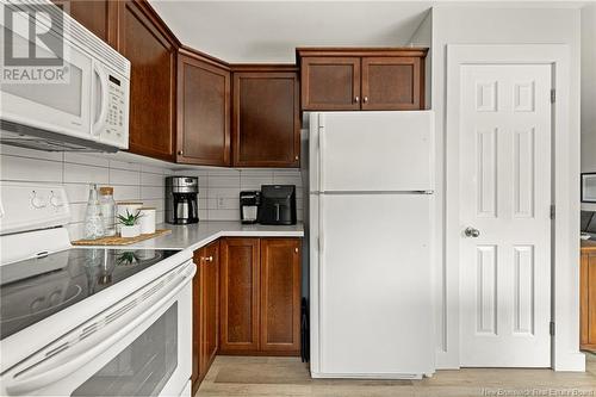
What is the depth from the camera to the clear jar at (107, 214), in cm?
196.9
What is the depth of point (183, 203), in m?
2.740
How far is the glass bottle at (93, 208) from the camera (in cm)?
182.4
